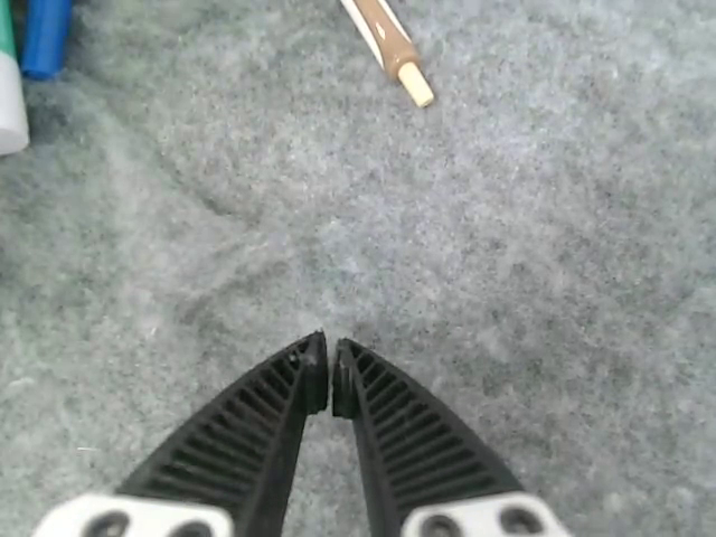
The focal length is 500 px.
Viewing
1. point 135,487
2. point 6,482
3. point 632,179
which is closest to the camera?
point 135,487

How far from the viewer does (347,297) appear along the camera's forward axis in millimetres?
146

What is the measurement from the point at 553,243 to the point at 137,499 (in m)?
0.13

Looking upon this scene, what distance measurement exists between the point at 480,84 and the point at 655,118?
0.186 ft

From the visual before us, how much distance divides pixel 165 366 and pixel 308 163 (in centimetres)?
7.0

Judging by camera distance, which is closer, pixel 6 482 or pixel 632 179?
pixel 6 482

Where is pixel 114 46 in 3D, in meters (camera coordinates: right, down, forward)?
(-0.075, -0.066, 0.149)

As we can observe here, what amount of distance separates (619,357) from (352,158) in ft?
0.32

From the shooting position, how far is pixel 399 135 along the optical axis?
15.3cm

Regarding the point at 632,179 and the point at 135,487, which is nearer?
the point at 135,487

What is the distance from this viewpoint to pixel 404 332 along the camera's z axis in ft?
0.48

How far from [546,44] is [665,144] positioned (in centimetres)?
4.9

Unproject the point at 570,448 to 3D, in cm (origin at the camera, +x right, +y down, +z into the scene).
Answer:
(5.7, 5.1, 14.3)

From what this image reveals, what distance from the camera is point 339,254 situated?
0.15 metres

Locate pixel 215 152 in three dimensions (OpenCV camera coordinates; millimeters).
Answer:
(-45, -34, 147)

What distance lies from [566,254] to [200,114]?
11.7 centimetres

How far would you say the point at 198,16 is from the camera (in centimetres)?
15.2

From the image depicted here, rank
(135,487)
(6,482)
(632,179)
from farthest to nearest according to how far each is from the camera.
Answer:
(632,179) → (6,482) → (135,487)

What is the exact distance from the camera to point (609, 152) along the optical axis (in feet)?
0.52

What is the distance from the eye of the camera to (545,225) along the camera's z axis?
0.503ft

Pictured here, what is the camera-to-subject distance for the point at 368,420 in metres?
0.10

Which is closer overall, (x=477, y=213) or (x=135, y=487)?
(x=135, y=487)

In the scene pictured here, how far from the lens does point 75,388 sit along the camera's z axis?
137 mm
